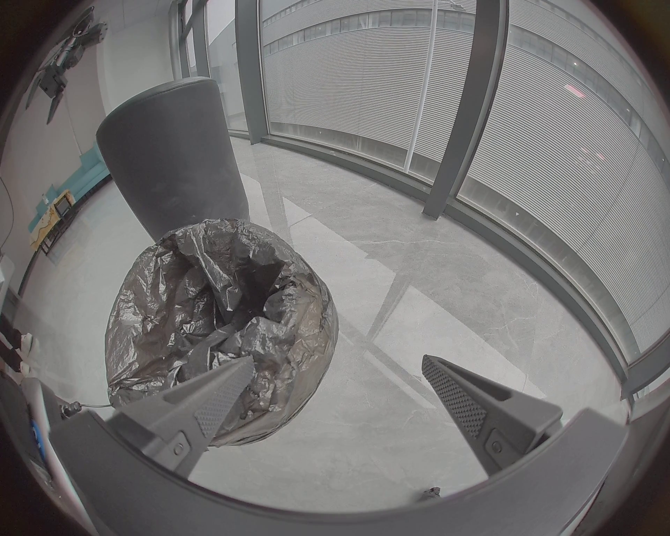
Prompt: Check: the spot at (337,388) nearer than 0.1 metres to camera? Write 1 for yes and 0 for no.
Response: 0

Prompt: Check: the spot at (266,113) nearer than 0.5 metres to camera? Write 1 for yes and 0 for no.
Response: 0

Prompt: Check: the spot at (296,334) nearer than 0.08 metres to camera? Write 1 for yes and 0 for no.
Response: 0

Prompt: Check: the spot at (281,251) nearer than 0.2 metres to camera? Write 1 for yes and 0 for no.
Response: 1

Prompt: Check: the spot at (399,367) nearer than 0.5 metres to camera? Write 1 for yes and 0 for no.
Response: 1

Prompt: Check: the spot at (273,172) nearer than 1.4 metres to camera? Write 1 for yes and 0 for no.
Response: 1

